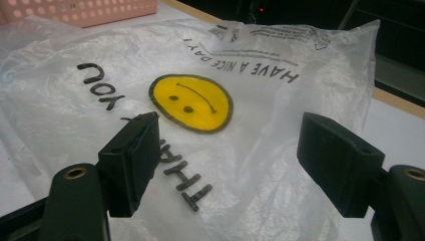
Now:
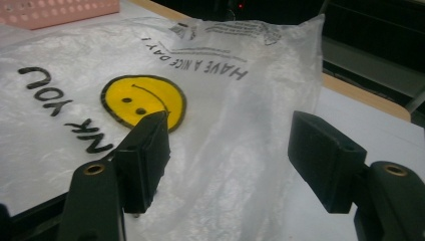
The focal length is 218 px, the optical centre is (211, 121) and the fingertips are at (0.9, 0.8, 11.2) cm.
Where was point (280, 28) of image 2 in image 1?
[329, 33]
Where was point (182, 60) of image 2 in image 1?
[225, 62]
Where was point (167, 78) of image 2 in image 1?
[211, 79]
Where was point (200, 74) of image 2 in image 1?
[247, 76]
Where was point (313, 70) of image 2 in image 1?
[365, 76]
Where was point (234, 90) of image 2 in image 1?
[285, 93]
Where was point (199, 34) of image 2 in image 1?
[243, 37]
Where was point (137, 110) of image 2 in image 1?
[185, 108]
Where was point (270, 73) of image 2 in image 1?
[319, 77]
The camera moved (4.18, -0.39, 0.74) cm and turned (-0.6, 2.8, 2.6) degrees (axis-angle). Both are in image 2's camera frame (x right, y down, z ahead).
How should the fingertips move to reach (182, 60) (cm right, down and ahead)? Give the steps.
Same point in image 1: (225, 62)
Lens distortion: small
Without the rotation = (225, 62) rotated by (0.6, -2.8, -2.6) degrees = (212, 59)
Shift in x = 212 - 182 = 30 px
Pixels from centre = 212 - 211 = 1 px
Depth = (focal length * move right - pixels from centre * move ahead) / shift = (218 * 4.18 - 1 * 0.74) / 30 = (911.24 - 0.74) / 30 = 910.5 / 30 = 30.4 cm
Right of the camera = (x - centre x) * depth / focal length = (182 - 211) * 30.4 / 218 = -4.0 cm
Down from the camera = (y - centre y) * depth / focal length = (60 - 121) * 30.4 / 218 = -8.5 cm
Offset = (right, down, depth) - fingertips = (-4.0, -8.5, 30.4) - (0.9, 0.8, 11.2) = (-4.9, -9.3, 19.2) cm
If I closed now, would that point be between the fingertips? no
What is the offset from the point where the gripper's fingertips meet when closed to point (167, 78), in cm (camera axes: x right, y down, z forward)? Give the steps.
Same point in image 1: (211, 79)
Lens distortion: small
Without the rotation = (211, 79) rotated by (0.6, -2.8, -2.6) degrees = (198, 77)
Shift in x = 198 - 167 = 31 px
Pixels from centre = 198 - 211 = -13 px
Depth = (focal length * move right - pixels from centre * move ahead) / shift = (218 * 4.18 - (-13) * 0.74) / 31 = (911.24 - (-9.62)) / 31 = 920.86 / 31 = 29.7 cm
Right of the camera = (x - centre x) * depth / focal length = (167 - 211) * 29.7 / 218 = -6.0 cm
Down from the camera = (y - centre y) * depth / focal length = (78 - 121) * 29.7 / 218 = -5.9 cm
Offset = (right, down, depth) - fingertips = (-6.0, -5.9, 29.7) - (0.9, 0.8, 11.2) = (-6.9, -6.7, 18.5) cm
If I closed now, would that point be between the fingertips? no
